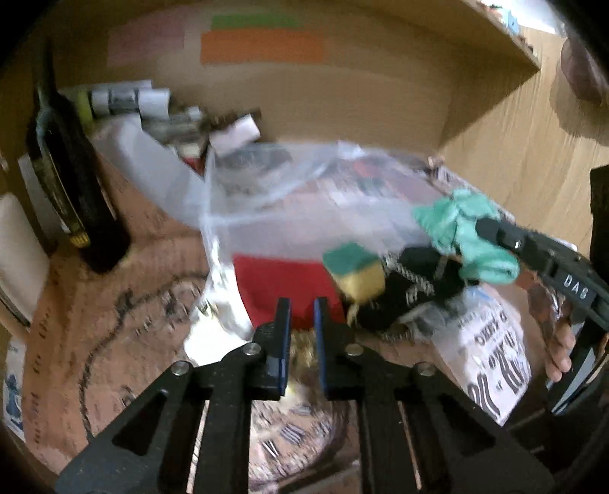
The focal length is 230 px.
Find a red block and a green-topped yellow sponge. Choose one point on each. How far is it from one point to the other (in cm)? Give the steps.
Red block: at (282, 281), depth ≈ 15.3 cm
Green-topped yellow sponge: at (354, 274), depth ≈ 15.5 cm
Difference across the image ≈ 4.9 cm
Depth difference = 15.5 - 15.3 = 0.2 cm
Total distance = sqrt(difference across the image^2 + depth difference^2) = sqrt(4.9^2 + 0.2^2) = 4.9 cm
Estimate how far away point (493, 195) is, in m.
0.347
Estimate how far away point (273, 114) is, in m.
0.363
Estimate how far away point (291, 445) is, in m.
0.108
